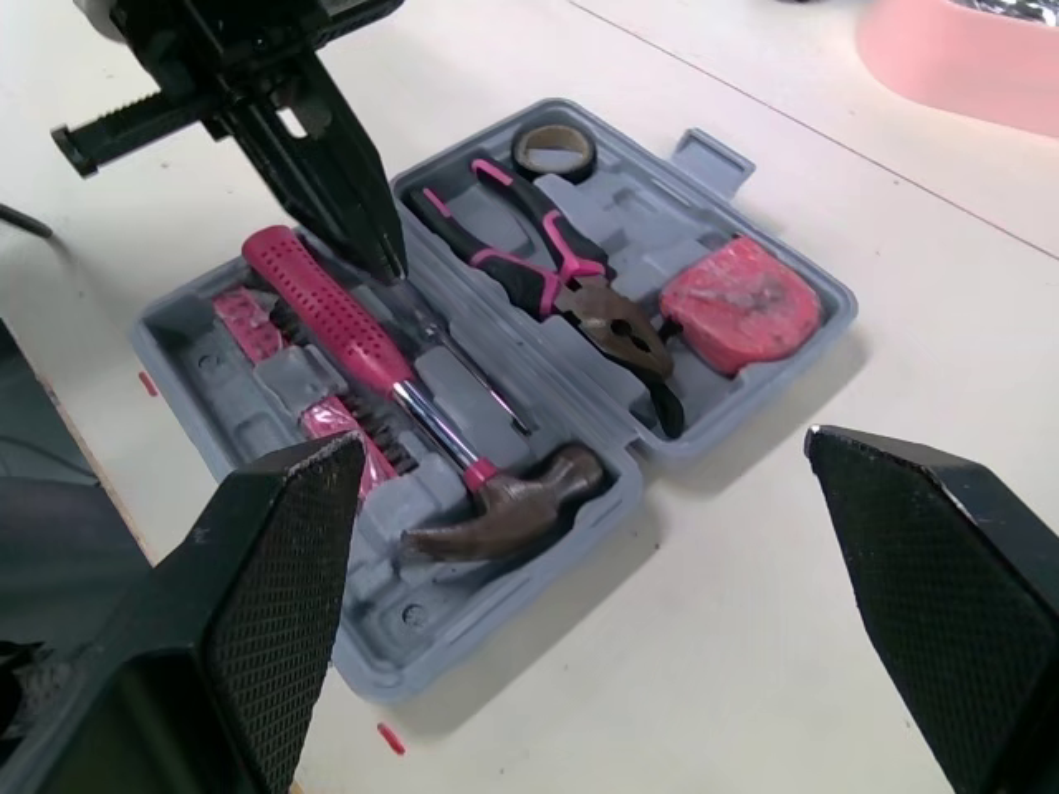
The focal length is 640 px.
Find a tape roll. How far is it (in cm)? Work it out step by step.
Location: (560, 149)
Edge pixels: (511, 148), (596, 155)
Apparent size = sqrt((596 - 511)^2 + (155 - 148)^2) = 85 px
Physical size ≈ 4.4 cm
Depth = focal length * physical size / apparent size = 640 * 4.4 / 85 = 33.1 cm
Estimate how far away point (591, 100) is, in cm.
37.7
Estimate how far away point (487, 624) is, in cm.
20.5
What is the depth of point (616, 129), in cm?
33.8
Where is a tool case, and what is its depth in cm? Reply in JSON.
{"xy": [656, 214], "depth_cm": 31.1}
